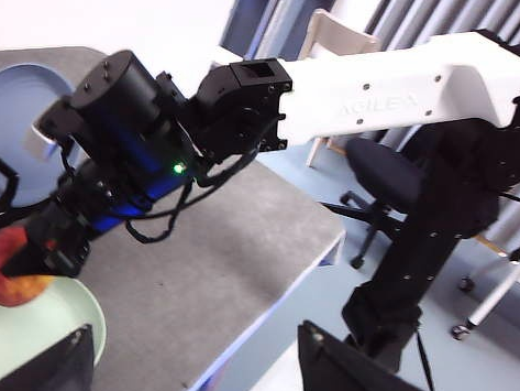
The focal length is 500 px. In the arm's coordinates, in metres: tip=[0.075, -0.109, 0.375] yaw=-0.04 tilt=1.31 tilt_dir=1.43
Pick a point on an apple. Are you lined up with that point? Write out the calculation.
Apple: at (7, 292)
Going straight down, the gripper lands: below the picture
Gap right in the picture ≈ -0.092 m
Gap up in the picture ≈ 0.277 m
Picture right, in the arm's axes = (cos(yaw), sin(yaw)) = (cos(-0.04), sin(-0.04)) = (0.999, -0.040)
Picture up, in the arm's axes = (-sin(yaw), cos(yaw)) = (0.040, 0.999)
Move = gap right · picture right + gap up · picture up = -0.092 · (0.999, -0.040) + 0.277 · (0.040, 0.999) = (-0.081, 0.280) m
Target = tip + move = (0.075, -0.109) + (-0.081, 0.280) = (-0.006, 0.171) m
Length of the move = √((-0.081)² + 0.280²) = 0.291 m
Lined up (within 0.02 m)? 0.291 ≥ 0.02, so no
